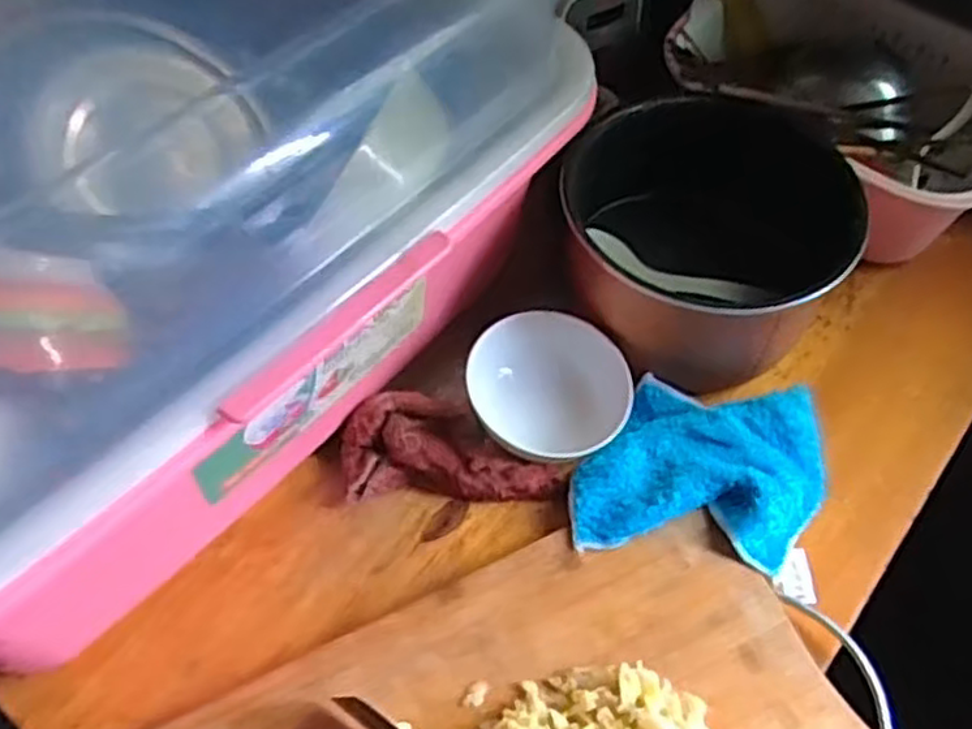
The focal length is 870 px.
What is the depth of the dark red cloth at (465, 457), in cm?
60.8
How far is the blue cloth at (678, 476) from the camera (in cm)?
61.0
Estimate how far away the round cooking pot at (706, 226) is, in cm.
66.6
